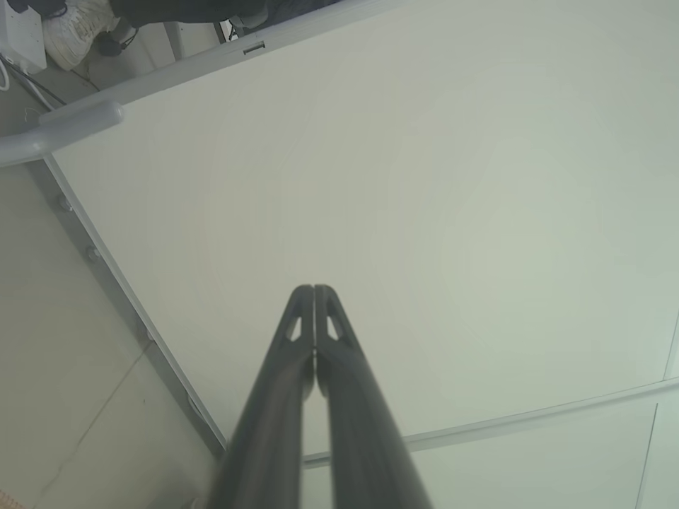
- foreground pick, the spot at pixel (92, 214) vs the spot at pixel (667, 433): the spot at pixel (92, 214)
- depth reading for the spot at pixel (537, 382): 889 millimeters
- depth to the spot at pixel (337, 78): 587 millimeters
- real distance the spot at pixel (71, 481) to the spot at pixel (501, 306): 912 millimeters
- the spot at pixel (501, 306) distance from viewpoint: 788 millimeters
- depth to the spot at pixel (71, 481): 538 millimeters
